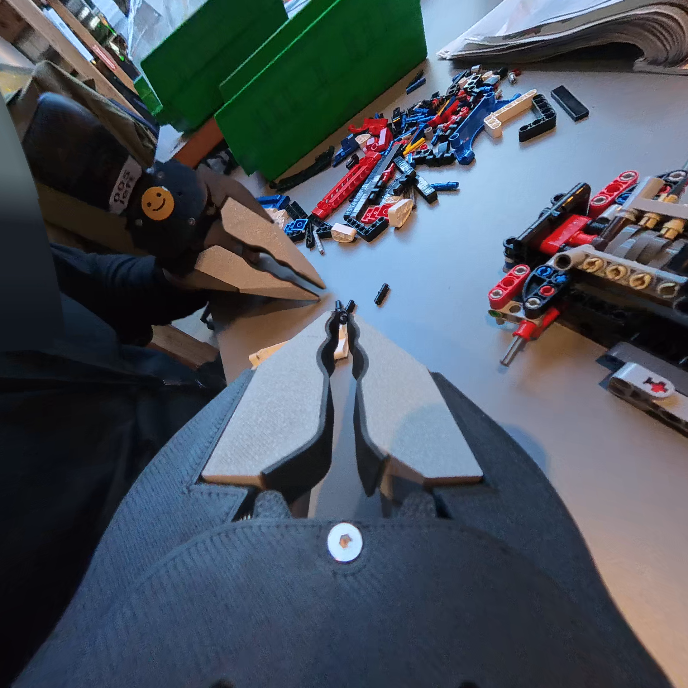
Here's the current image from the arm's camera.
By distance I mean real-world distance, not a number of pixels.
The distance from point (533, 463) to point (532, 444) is 7.2 cm.
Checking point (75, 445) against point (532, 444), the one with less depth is point (532, 444).
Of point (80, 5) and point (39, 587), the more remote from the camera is point (80, 5).
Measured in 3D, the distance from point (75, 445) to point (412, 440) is 22.4 cm.
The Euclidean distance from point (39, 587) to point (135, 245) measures 21.7 cm.
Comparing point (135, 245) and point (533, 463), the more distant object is point (135, 245).
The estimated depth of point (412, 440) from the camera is 7.3 cm.
